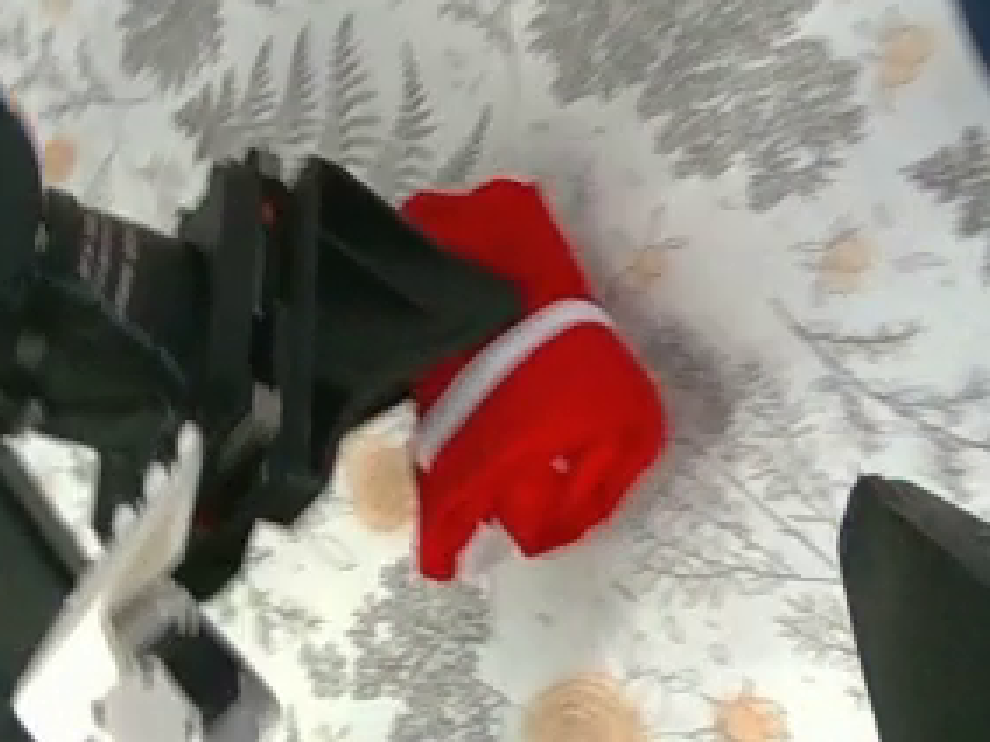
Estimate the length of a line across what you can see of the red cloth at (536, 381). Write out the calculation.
Actual size ≈ 11.1 cm
Endpoints: (528, 182), (543, 549)
Apparent size = √((543 - 528)² + (549 - 182)²) = 367 px
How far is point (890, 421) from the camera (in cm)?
41.0
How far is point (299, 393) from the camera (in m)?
0.350
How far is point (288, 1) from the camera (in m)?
0.555
